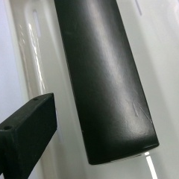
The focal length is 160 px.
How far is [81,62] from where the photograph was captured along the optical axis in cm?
11.7

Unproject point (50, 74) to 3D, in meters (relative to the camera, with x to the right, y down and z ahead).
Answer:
(-0.040, -0.016, 0.175)

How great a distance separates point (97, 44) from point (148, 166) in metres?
0.12

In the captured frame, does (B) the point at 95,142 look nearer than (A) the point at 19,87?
Yes

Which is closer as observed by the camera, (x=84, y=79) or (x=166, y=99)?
(x=84, y=79)

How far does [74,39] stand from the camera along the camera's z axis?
121 millimetres

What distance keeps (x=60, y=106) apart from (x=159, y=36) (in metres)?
0.14

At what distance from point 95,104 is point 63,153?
7.4 cm

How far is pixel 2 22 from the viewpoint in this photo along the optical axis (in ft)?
0.64

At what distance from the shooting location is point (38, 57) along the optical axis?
18.0 cm

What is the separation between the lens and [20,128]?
0.222 ft

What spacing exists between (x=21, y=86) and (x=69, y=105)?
0.169 ft

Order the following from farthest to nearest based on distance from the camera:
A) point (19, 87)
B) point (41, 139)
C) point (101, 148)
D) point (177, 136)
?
point (19, 87)
point (177, 136)
point (101, 148)
point (41, 139)

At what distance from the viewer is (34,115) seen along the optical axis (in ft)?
0.25

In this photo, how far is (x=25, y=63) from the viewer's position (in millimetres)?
177

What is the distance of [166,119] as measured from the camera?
159 millimetres

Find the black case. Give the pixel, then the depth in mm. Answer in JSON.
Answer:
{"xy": [104, 74], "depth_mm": 113}

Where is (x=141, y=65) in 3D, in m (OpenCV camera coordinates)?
(0.057, -0.027, 0.173)
